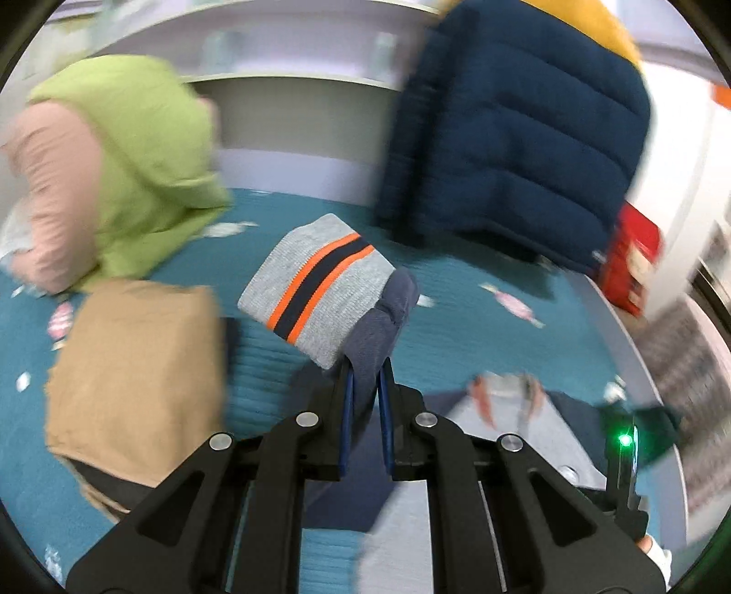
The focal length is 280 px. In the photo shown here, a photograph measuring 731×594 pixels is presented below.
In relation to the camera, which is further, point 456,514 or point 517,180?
point 517,180

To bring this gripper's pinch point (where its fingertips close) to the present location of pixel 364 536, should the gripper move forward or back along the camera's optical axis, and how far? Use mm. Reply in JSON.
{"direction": "forward", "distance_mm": 94}

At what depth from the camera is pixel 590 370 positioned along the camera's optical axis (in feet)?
1.54

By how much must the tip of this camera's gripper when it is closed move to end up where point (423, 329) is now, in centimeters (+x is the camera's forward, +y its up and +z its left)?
(36.7, -2.7, -10.5)

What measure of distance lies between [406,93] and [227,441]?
1.635 feet

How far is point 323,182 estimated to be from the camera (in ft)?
2.63

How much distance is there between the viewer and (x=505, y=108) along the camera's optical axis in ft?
1.23

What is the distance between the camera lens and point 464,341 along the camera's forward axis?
0.49 m

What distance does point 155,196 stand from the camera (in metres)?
0.43

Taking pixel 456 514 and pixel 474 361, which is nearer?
pixel 456 514

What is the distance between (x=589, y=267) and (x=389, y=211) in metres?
0.48

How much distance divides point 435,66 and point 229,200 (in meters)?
0.61

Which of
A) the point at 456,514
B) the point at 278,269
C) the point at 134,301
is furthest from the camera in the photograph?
the point at 134,301

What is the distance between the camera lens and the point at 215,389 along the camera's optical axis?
0.868 feet

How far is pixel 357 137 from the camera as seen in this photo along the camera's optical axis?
28.03 inches

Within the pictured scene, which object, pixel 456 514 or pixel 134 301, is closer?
pixel 456 514

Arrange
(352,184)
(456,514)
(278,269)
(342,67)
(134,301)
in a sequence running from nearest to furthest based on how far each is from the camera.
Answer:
(456,514) → (278,269) → (134,301) → (342,67) → (352,184)

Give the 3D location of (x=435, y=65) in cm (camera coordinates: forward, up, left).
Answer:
(31.8, 35.7, -10.8)

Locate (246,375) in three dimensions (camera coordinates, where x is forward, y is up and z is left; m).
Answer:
(0.365, -0.116, 0.171)

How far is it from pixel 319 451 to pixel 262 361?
35.4 cm

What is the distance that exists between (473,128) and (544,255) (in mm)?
321

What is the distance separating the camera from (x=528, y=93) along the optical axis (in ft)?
1.13

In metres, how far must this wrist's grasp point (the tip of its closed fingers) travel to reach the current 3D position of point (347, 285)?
0.04

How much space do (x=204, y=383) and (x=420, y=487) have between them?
0.28 metres

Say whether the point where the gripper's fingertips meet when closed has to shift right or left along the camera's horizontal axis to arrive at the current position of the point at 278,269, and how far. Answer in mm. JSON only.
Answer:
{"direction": "left", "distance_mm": 43}

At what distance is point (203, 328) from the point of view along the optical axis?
0.924 ft

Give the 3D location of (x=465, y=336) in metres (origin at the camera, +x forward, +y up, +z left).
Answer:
(0.502, -0.078, -0.188)
